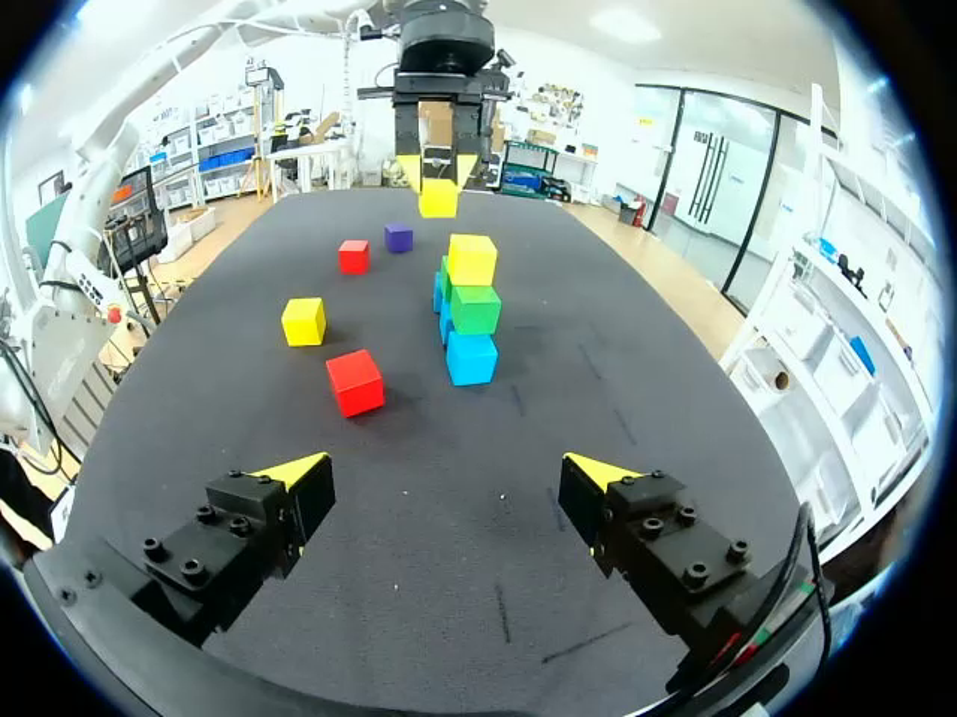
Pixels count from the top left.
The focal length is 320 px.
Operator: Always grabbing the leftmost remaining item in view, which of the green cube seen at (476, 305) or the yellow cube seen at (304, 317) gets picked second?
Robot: The green cube
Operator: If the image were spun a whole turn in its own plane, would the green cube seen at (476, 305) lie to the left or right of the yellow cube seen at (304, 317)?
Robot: Right
